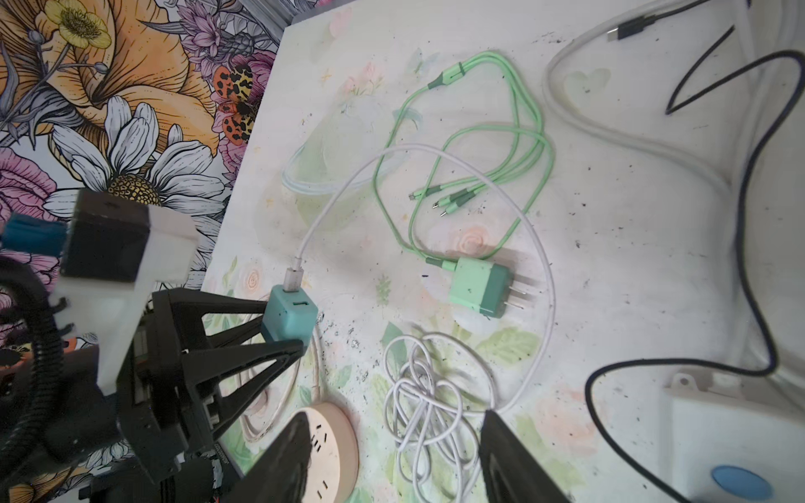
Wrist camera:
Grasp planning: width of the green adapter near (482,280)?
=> 47mm
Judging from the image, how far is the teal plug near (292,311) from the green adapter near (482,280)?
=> 153mm
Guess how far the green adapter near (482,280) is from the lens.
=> 236mm
